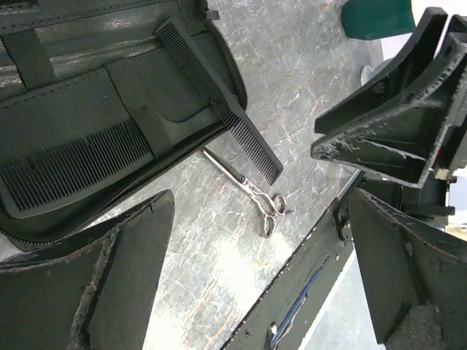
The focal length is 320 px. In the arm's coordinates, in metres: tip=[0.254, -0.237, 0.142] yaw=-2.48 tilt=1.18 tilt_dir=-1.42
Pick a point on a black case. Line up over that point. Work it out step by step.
Black case: pixel (122, 78)
Spot straight below the gripper: (132, 189)
Gap right in the image ~ -0.009 m
Gap up in the image ~ 0.080 m
Image right, in the arm's axes = (cos(yaw), sin(yaw)) = (cos(-2.48), sin(-2.48)) = (-0.789, -0.614)
Image up, in the arm's axes = (-sin(yaw), cos(yaw)) = (0.614, -0.789)
Move = gap right * image right + gap up * image up = -0.009 * (-0.789, -0.614) + 0.080 * (0.614, -0.789) = (0.056, -0.058) m
Goal = tip + move = (0.254, -0.237) + (0.056, -0.058) = (0.310, -0.295) m
Length of the move = sqrt(0.056**2 + (-0.058)**2) = 0.081 m
Lined up before the move (within 0.02 m)? 0.081 >= 0.02, so no
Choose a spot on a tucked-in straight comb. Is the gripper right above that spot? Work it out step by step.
Tucked-in straight comb: pixel (173, 34)
Spot straight below the gripper: (132, 189)
Gap right in the image ~ 0.033 m
Gap up in the image ~ 0.125 m
Image right, in the arm's axes = (cos(yaw), sin(yaw)) = (cos(-2.48), sin(-2.48)) = (-0.789, -0.614)
Image up, in the arm's axes = (-sin(yaw), cos(yaw)) = (0.614, -0.789)
Move = gap right * image right + gap up * image up = 0.033 * (-0.789, -0.614) + 0.125 * (0.614, -0.789) = (0.051, -0.119) m
Goal = tip + move = (0.254, -0.237) + (0.051, -0.119) = (0.305, -0.356) m
Length of the move = sqrt(0.051**2 + (-0.119)**2) = 0.129 m
Lined up (within 0.02 m)? 0.129 >= 0.02, so no
